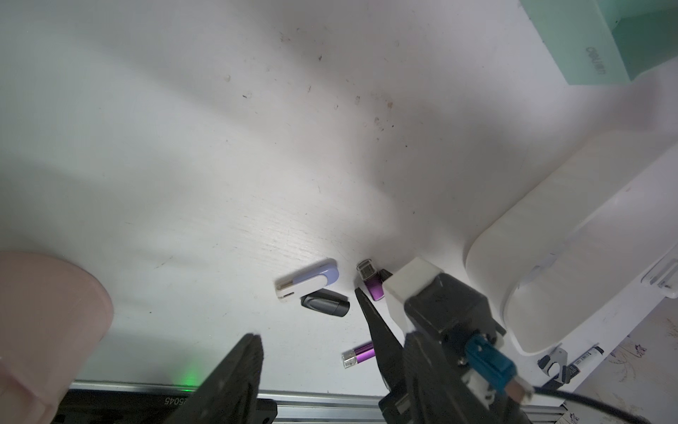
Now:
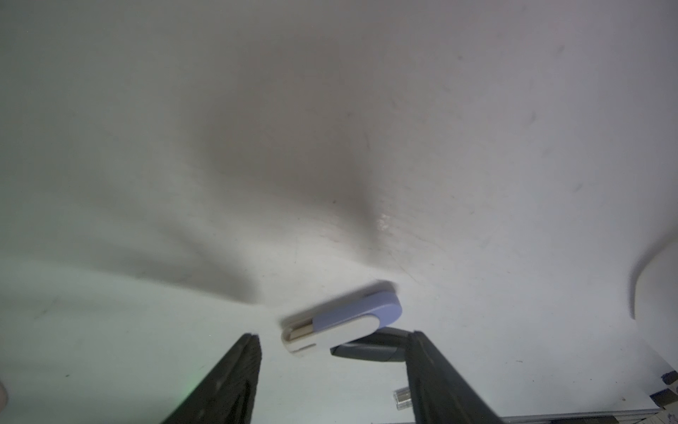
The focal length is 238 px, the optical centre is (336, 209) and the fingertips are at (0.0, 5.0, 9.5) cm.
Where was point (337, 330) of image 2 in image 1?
[305, 283]
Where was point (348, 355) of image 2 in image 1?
[311, 307]
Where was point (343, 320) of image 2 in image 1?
[308, 278]
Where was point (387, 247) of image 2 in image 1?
[330, 239]
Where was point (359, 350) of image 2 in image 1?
[317, 303]
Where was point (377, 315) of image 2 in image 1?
[326, 275]
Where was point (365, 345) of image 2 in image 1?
[320, 299]
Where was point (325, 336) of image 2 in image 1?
[299, 288]
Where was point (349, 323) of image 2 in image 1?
[311, 278]
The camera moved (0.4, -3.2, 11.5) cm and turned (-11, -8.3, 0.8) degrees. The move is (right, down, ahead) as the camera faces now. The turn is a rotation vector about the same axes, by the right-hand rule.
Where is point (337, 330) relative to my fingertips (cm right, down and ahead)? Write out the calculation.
In image 1: (305, 283)
Lens distortion: small
With the camera's turn undone = (305, 283) rotated by (11, 8.3, -0.8) degrees = (341, 235)
Shift in y = 235 - 330 = -95 px
Pixels from centre = 235 - 209 = 26 px
Depth = (focal length * move down - pixels from centre * move ahead) / shift = (238 * (-3.2) - 26 * 11.5) / (-95) = (-761.6 - 299) / (-95) = -1060.6 / (-95) = 11.2 cm
Right of the camera: about 0.1 cm
Down from the camera: about 5.3 cm
From the fingertips = (right, down, depth) - fingertips = (0.1, 5.3, 11.2) - (0.0, 5.0, 9.5) = (0.1, 0.3, 1.7) cm
Would the fingertips close on that exact spot? maybe
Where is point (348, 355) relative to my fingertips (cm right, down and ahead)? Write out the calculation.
In image 1: (311, 307)
Lens distortion: small
With the camera's turn undone = (311, 307) rotated by (11, 8.3, -0.8) degrees = (347, 257)
Shift in y = 257 - 355 = -98 px
Pixels from centre = 257 - 209 = 48 px
Depth = (focal length * move down - pixels from centre * move ahead) / shift = (238 * (-3.2) - 48 * 11.5) / (-98) = (-761.6 - 552) / (-98) = -1313.6 / (-98) = 13.4 cm
Right of the camera: about 0.7 cm
Down from the camera: about 7.7 cm
From the fingertips = (right, down, depth) - fingertips = (0.7, 7.7, 13.4) - (0.0, 5.0, 9.5) = (0.7, 2.7, 3.9) cm
Would the fingertips close on that exact spot? no
